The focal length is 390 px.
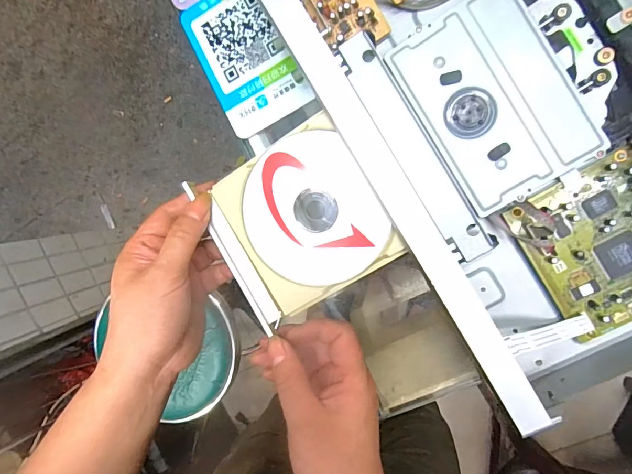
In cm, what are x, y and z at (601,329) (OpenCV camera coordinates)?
(22.1, 7.2, 30.4)

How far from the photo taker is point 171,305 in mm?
281

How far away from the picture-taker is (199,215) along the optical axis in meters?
0.30

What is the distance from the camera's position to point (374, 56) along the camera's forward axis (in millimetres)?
272

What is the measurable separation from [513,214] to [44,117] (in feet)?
6.08

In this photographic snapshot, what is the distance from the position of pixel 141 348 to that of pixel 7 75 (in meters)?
1.91

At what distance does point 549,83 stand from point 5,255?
995mm

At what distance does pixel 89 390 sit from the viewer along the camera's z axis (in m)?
0.27

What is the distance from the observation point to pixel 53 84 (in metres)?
1.56

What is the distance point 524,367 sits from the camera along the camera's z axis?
0.33 metres

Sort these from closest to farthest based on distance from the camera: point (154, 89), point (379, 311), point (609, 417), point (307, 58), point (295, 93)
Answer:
point (307, 58) → point (295, 93) → point (379, 311) → point (609, 417) → point (154, 89)

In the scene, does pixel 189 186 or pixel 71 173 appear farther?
pixel 71 173

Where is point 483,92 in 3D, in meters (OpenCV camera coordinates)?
(0.111, -0.096, 0.261)

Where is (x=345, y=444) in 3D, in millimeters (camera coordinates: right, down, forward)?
(20, 140, 265)

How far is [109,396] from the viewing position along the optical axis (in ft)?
0.88

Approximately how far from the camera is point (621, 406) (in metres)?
1.24

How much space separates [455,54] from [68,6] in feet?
5.96

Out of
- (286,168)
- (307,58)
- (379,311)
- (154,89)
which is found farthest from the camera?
(154,89)

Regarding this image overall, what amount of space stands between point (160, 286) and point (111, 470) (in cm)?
13.6

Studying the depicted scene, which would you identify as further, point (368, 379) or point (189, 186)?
point (189, 186)

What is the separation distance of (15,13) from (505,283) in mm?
2062

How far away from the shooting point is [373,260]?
0.967ft

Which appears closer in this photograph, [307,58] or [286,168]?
[307,58]
